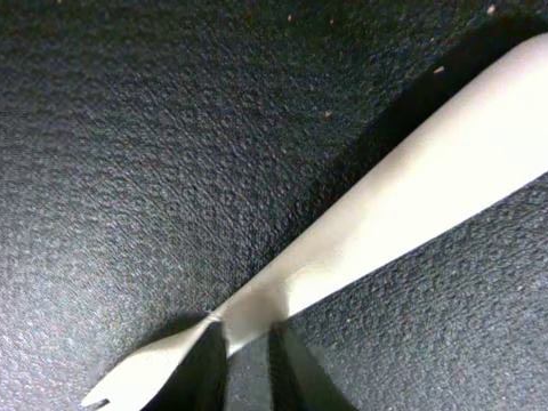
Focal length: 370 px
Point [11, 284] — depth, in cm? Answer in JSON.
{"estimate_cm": 10.8}
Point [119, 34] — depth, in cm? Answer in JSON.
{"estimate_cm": 8.0}
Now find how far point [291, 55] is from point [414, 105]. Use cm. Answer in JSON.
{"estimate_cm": 2.7}
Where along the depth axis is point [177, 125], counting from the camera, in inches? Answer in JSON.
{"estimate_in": 3.4}
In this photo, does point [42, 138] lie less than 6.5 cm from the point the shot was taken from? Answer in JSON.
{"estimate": false}
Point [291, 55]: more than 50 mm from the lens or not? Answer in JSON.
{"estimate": true}
